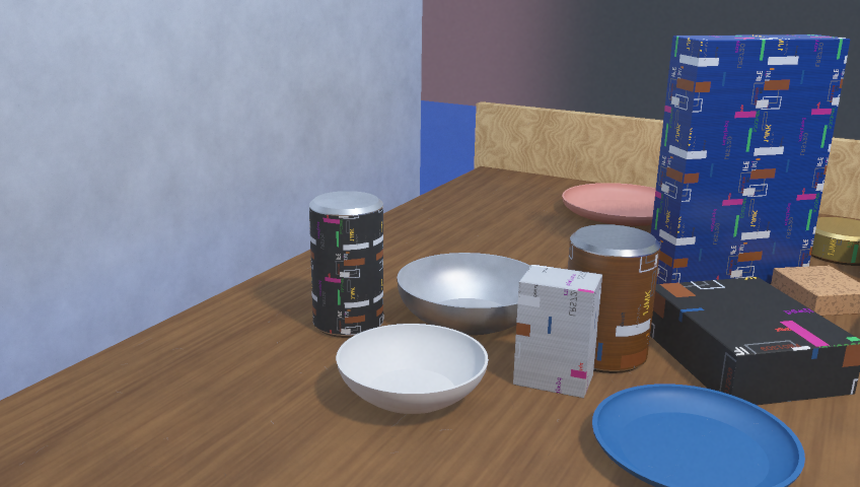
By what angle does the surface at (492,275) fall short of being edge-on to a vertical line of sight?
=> 32 deg
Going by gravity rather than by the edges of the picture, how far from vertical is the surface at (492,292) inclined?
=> 54 deg
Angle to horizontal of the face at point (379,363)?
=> 40 deg
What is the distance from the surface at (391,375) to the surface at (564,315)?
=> 14.8 centimetres
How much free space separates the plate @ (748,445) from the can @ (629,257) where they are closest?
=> 4.7 centimetres
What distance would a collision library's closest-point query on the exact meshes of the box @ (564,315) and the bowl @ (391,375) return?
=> 2.6 centimetres
